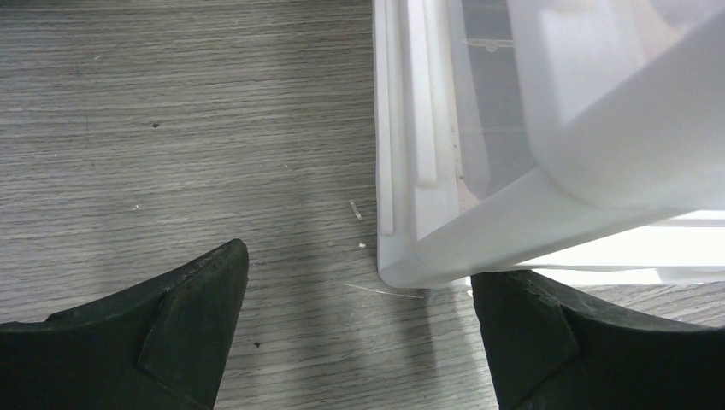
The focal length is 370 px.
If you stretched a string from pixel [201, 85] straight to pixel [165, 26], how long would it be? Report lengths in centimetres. about 4 centimetres
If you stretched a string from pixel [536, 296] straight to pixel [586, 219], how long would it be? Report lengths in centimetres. about 3 centimetres
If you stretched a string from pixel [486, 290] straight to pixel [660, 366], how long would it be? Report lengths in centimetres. about 7 centimetres
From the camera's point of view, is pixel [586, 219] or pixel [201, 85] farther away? pixel [201, 85]
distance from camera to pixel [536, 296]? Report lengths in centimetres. about 9 centimetres
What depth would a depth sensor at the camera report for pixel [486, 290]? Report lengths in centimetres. about 13 centimetres
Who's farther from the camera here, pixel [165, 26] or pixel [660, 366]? pixel [165, 26]
